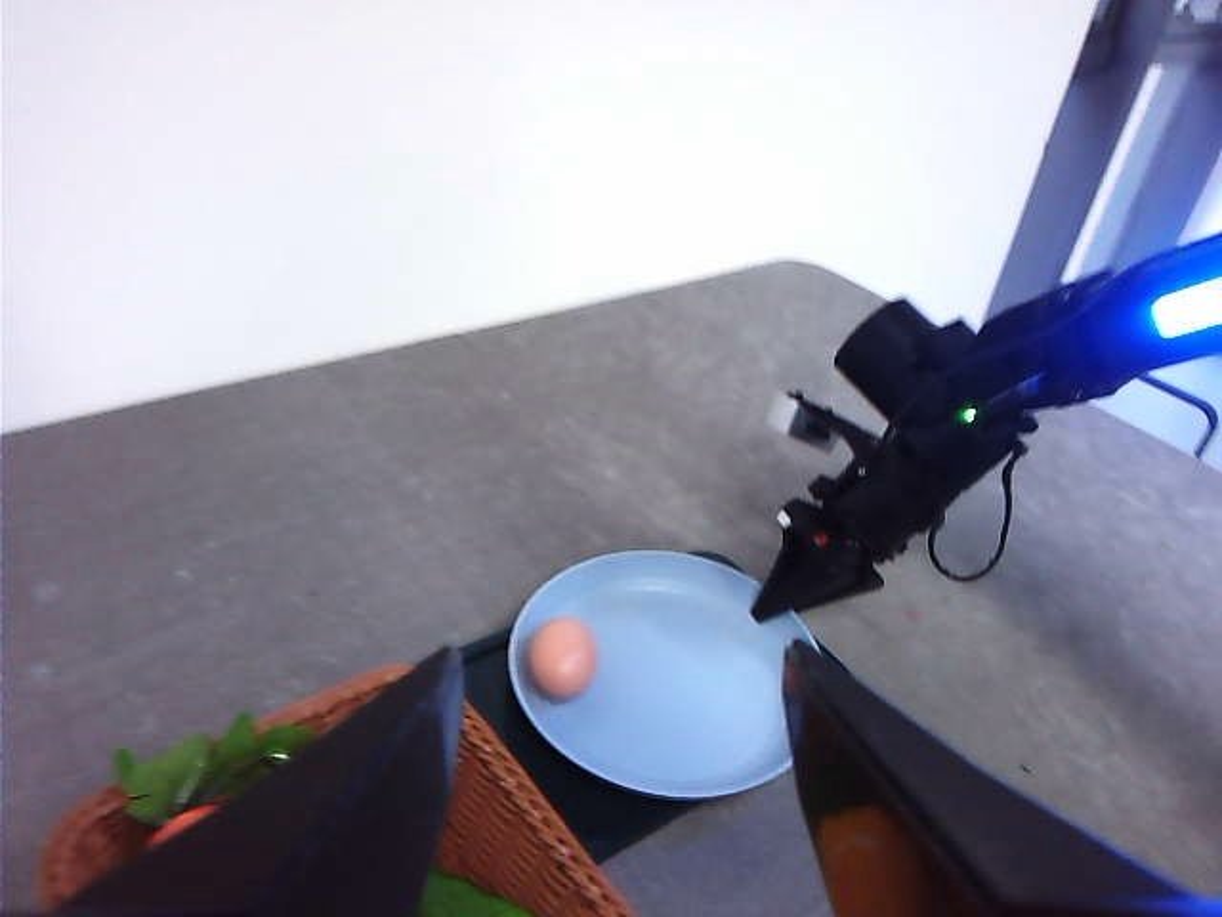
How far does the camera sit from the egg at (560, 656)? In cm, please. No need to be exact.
Looks like 53 centimeters.

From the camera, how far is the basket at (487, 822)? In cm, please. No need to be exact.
The camera is 43 centimeters from the basket at (487, 822).

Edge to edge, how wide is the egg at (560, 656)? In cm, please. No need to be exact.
Something like 4 centimeters.

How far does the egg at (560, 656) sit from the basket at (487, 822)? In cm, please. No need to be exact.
They're about 12 centimeters apart.

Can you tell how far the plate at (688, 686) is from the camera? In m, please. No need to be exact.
I'd say 0.56 meters.

